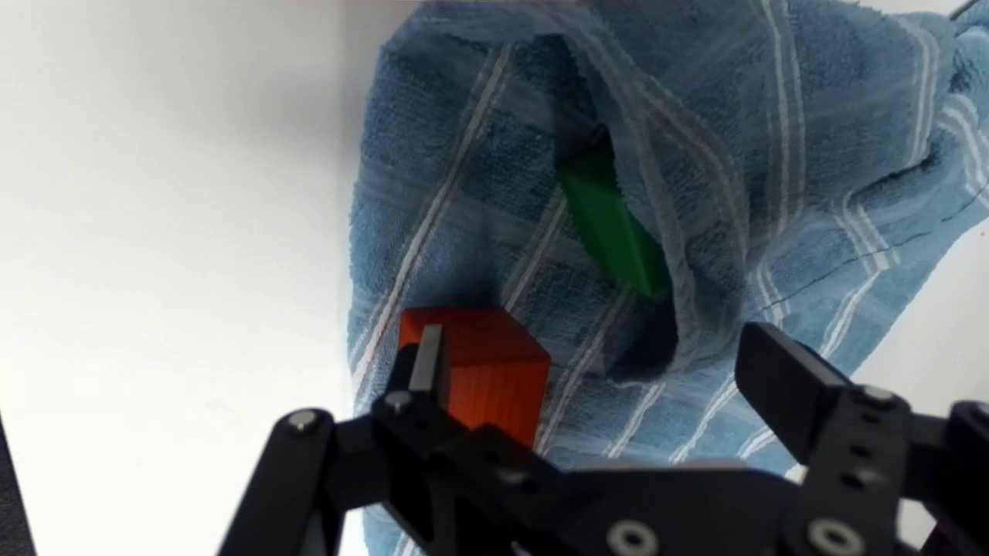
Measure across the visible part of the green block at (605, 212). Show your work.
Physical size ≈ 6.4 cm
Opposite edges: (578, 155), (645, 294)
Size in the image = sqrt((645 - 578)^2 + (294 - 155)^2) = 154 px
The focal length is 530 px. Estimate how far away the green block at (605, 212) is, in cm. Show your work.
Distance = focal length * physical size / size in the image = 530 * 6.4 / 154 = 22.0 cm
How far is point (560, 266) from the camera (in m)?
0.253
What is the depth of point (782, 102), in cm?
21.3
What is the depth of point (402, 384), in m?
0.124
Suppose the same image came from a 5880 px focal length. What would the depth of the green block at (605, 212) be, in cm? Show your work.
Distance = focal length * physical size / size in the image = 5880 * 6.4 / 154 = 244.4 cm
